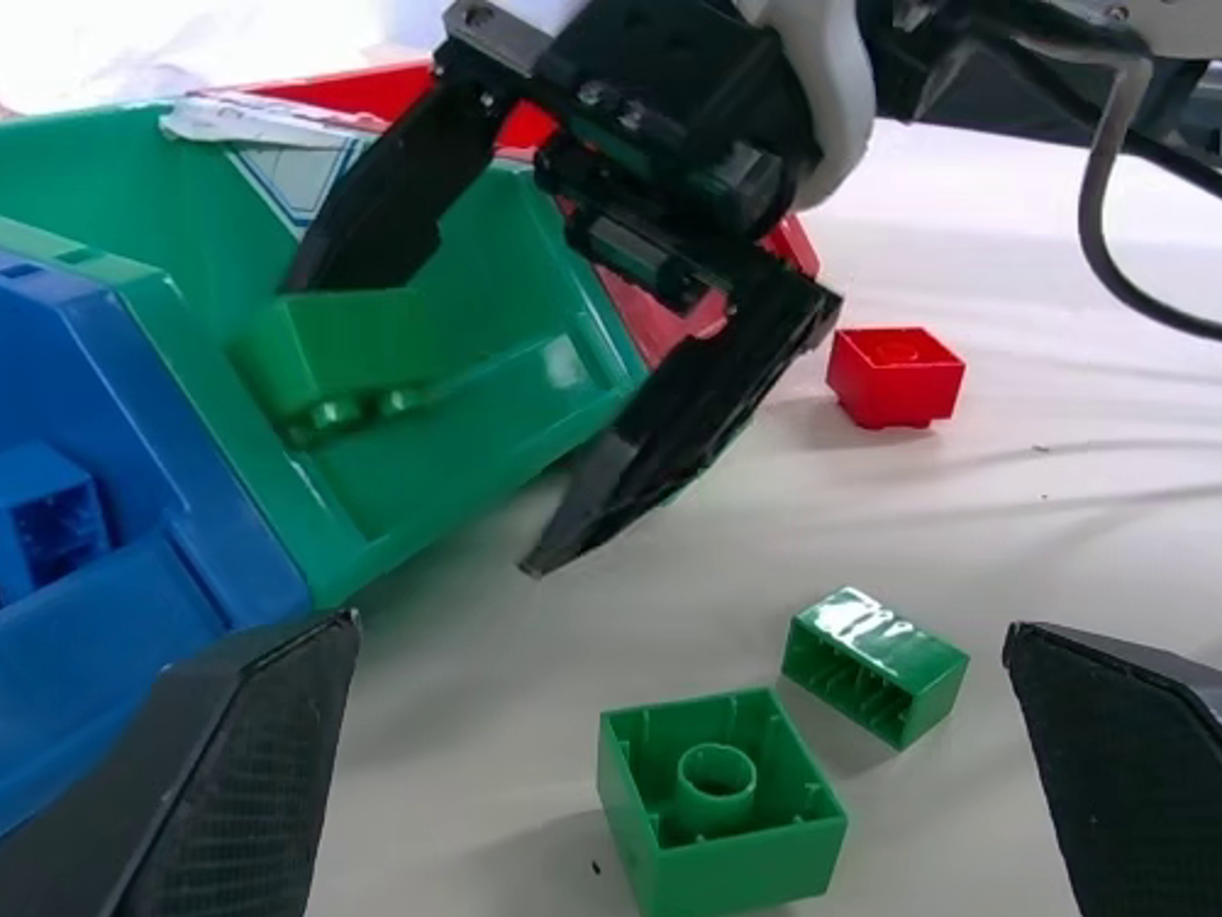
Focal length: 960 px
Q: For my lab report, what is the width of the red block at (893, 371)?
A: ~4.2 cm
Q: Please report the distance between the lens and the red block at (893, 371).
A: ~29.8 cm
